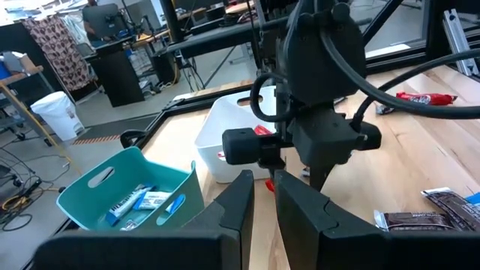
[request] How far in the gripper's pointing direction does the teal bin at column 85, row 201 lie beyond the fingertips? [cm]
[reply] The teal bin: 23.6 centimeters.
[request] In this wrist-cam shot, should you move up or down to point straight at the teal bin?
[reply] Down.
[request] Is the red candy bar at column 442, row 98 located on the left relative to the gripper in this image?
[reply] no
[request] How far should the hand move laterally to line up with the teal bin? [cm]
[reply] 26.6 centimeters left, more or less.
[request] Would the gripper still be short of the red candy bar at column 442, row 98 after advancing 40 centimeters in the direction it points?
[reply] no
